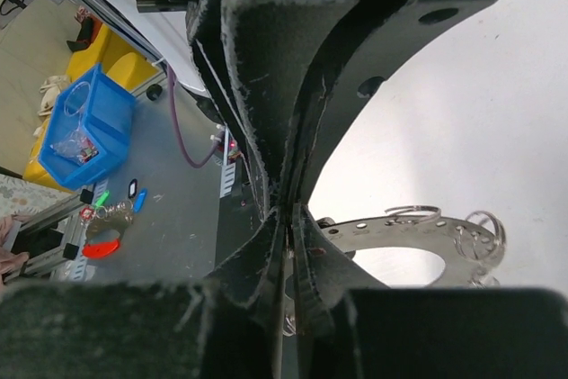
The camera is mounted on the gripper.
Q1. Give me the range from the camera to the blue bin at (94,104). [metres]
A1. 0.803

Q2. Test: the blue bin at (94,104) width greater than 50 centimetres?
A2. Nope.

